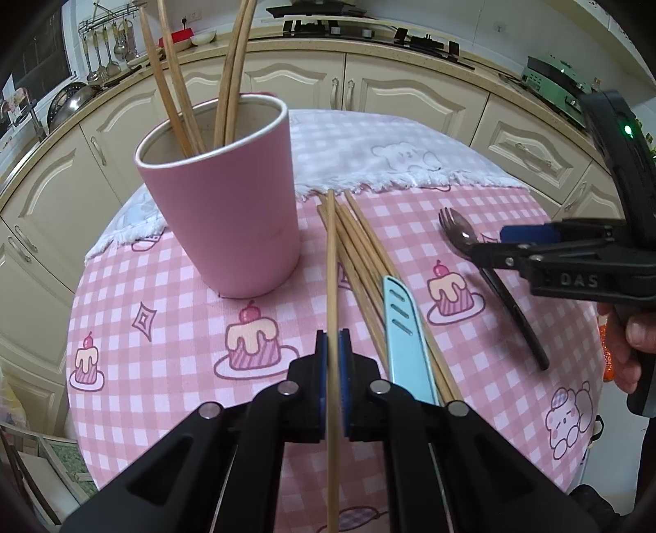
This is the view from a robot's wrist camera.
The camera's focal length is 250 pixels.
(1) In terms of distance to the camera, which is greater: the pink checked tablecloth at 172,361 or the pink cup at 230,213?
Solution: Between the pink checked tablecloth at 172,361 and the pink cup at 230,213, the one lying at greater depth is the pink checked tablecloth.
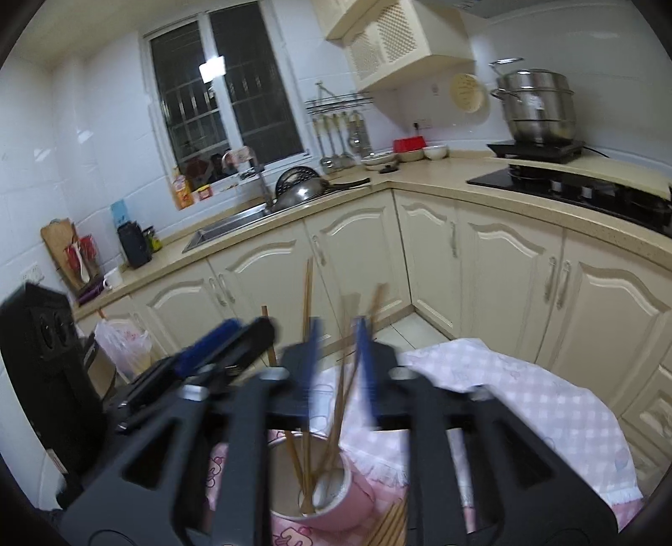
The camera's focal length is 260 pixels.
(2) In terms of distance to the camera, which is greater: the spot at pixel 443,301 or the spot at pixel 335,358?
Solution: Between the spot at pixel 443,301 and the spot at pixel 335,358, the one lying at greater depth is the spot at pixel 335,358.
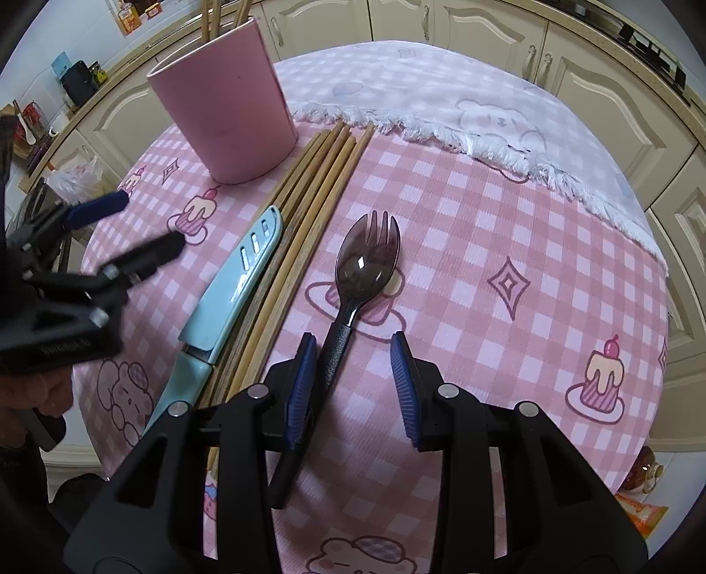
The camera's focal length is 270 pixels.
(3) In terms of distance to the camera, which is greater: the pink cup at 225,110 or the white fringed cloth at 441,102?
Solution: Between the pink cup at 225,110 and the white fringed cloth at 441,102, the one lying at greater depth is the white fringed cloth.
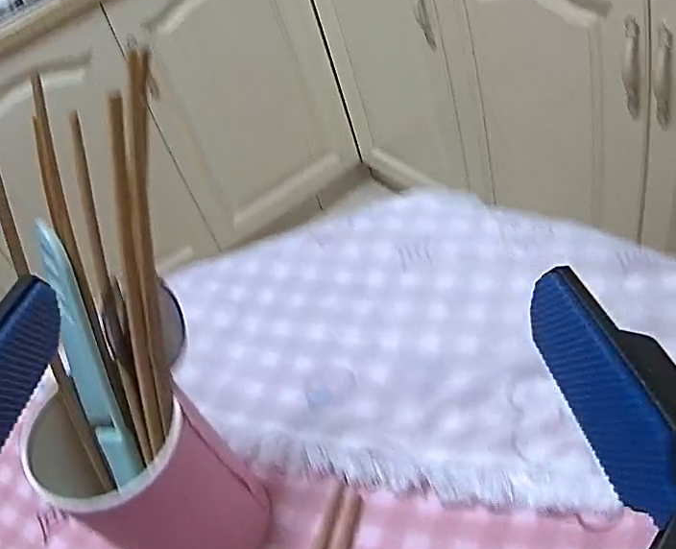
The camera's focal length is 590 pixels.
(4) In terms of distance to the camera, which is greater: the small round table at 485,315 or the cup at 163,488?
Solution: Between the small round table at 485,315 and the cup at 163,488, the one lying at greater depth is the small round table.
